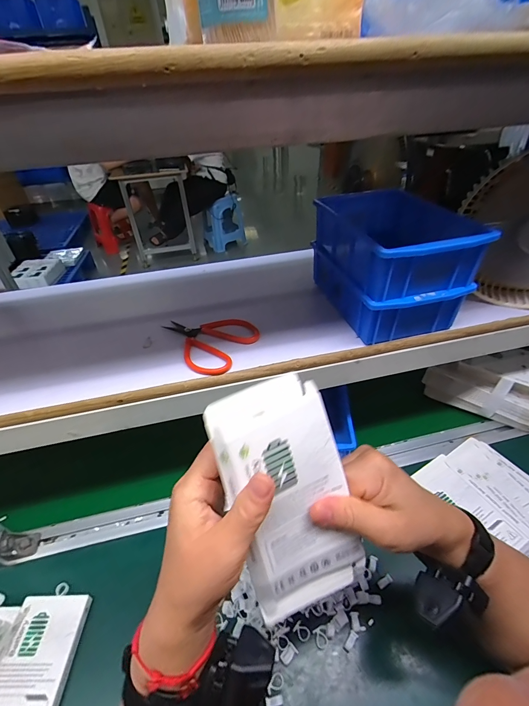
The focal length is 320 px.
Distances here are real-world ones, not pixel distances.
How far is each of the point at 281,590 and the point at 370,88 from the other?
0.366 metres

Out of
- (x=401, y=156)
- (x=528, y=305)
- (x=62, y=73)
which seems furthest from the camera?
(x=401, y=156)

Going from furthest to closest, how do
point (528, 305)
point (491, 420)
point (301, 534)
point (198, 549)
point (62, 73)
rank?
point (491, 420), point (528, 305), point (301, 534), point (198, 549), point (62, 73)

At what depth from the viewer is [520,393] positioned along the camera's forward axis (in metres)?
0.546

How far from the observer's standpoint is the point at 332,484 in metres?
0.239

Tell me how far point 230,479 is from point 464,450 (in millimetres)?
462

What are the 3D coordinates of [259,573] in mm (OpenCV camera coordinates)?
(-3, 155, 228)

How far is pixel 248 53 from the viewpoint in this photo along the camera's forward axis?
0.170 metres

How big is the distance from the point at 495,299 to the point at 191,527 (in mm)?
477

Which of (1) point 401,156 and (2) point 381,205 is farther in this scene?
(1) point 401,156

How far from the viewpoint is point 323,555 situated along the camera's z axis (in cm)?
24.3

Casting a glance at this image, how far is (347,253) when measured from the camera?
0.391 m

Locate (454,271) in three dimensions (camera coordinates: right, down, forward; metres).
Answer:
(0.205, -0.088, 0.348)

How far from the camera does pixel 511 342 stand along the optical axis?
438 millimetres

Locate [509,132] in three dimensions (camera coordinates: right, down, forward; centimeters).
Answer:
(52.7, -47.3, 69.7)

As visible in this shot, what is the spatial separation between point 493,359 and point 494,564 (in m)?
0.371

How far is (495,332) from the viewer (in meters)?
0.426

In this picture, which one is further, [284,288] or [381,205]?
[284,288]

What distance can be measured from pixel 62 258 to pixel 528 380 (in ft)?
9.399

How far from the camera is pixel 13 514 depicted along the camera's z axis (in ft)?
1.607

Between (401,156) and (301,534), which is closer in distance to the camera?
(301,534)

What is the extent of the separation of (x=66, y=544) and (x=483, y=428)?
2.211 feet

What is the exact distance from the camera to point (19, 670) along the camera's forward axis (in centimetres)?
34.0
